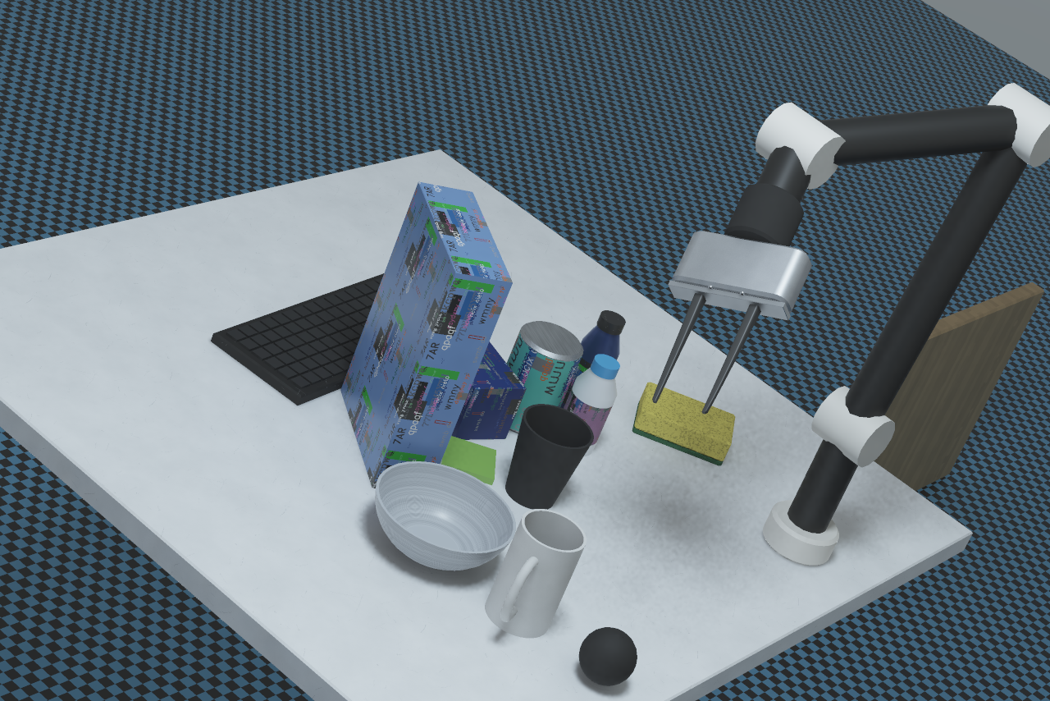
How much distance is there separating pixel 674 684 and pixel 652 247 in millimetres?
2947

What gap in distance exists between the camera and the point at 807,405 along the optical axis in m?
5.067

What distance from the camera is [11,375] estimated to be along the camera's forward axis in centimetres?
258.6

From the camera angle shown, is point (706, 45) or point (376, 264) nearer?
point (376, 264)

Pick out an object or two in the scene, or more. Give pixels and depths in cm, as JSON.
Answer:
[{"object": "sponge", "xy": [684, 424], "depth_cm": 291.1}, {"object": "tile", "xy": [471, 459], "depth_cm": 273.9}]

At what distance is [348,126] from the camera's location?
5407 mm

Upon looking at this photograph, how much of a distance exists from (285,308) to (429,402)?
329 mm

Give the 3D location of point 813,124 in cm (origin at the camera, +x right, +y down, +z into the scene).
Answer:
(28.4, -22.3, 252.4)

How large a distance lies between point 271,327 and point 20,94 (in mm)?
2373

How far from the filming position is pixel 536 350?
2.781m

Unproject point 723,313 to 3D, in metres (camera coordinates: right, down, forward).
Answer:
(0.411, -0.077, 5.282)

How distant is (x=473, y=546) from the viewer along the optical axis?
102.33 inches

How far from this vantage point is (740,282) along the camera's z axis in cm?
245.2

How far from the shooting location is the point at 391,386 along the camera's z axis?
263.2 centimetres

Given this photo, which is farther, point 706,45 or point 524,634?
point 706,45

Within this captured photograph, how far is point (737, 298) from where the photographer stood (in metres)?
2.451

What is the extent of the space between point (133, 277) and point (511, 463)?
47.9cm

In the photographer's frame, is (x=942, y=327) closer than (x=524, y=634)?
No
